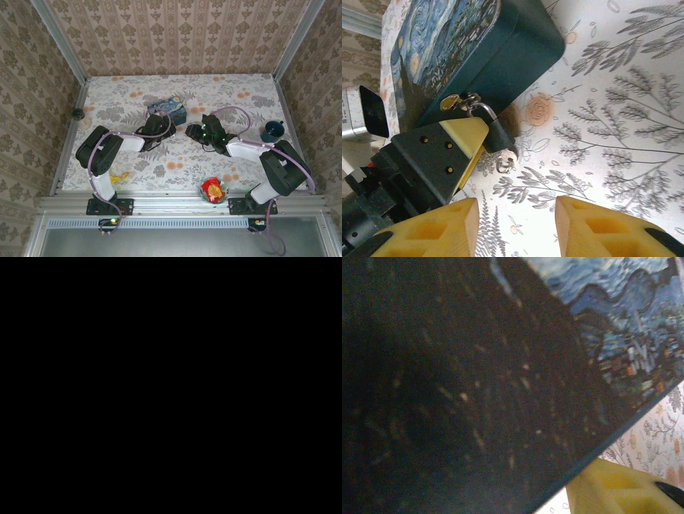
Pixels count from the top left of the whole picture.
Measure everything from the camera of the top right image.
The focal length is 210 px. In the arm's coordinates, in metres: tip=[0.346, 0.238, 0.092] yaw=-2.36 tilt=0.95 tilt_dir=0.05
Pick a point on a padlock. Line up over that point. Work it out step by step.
Padlock: at (498, 136)
Where the gripper would land: (595, 188)
Offset right in the image ≈ -0.072 m
Offset up in the image ≈ 0.041 m
Image right, in the arm's axes = (cos(yaw), sin(yaw)) = (cos(-2.36), sin(-2.36)) = (-0.710, -0.704)
Image up, in the arm's axes = (-sin(yaw), cos(yaw)) = (0.704, -0.710)
Move = offset right · image right + offset up · image up = -0.072 · (-0.710, -0.704) + 0.041 · (0.704, -0.710) = (0.080, 0.022) m
Goal = tip + move = (0.346, 0.238) + (0.080, 0.022) = (0.426, 0.260) m
Length of the move = √(0.080² + 0.022²) = 0.083 m
Lined up to begin with (within 0.02 m)? 0.083 ≥ 0.02, so no
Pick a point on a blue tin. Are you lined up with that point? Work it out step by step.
Blue tin: at (465, 59)
Where the gripper would land: (595, 188)
Offset right in the image ≈ -0.044 m
Offset up in the image ≈ 0.086 m
Image right, in the arm's axes = (cos(yaw), sin(yaw)) = (cos(-2.36), sin(-2.36)) = (-0.710, -0.704)
Image up, in the arm's axes = (-sin(yaw), cos(yaw)) = (0.704, -0.710)
Move = offset right · image right + offset up · image up = -0.044 · (-0.710, -0.704) + 0.086 · (0.704, -0.710) = (0.092, -0.030) m
Goal = tip + move = (0.346, 0.238) + (0.092, -0.030) = (0.438, 0.208) m
Length of the move = √(0.092² + (-0.030)²) = 0.097 m
Lined up (within 0.02 m)? 0.097 ≥ 0.02, so no
